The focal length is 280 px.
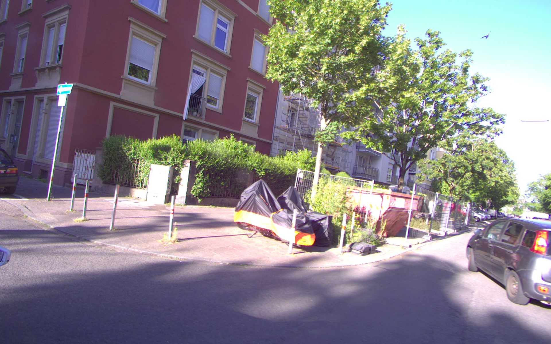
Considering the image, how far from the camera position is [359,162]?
34532 mm

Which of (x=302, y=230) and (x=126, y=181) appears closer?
(x=302, y=230)

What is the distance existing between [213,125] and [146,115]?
148 inches

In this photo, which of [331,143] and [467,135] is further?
[467,135]

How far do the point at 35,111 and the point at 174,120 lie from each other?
20.2ft

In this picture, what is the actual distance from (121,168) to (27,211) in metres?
4.11

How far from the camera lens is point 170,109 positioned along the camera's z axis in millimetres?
14248

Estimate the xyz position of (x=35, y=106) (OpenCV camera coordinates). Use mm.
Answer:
(-11376, -3324, 13361)

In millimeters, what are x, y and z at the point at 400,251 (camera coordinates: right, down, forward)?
(3830, 2157, 8793)

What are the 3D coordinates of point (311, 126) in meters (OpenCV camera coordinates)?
(2.56, -3.76, 20.89)

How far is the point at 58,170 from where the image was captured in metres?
11.4

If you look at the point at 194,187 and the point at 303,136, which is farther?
the point at 303,136

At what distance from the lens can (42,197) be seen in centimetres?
871

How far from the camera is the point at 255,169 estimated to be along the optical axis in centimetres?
1291

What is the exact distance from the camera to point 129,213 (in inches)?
320

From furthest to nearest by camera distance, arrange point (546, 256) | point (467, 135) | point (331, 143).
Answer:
point (467, 135) → point (331, 143) → point (546, 256)

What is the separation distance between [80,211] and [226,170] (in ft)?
17.3

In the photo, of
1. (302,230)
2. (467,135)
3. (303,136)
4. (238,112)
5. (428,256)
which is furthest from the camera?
(467,135)

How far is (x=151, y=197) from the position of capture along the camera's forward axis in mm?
10214

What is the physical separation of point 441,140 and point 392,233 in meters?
8.19

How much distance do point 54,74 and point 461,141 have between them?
34015 millimetres

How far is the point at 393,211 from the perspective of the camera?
9.98m

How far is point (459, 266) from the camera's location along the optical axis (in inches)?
308
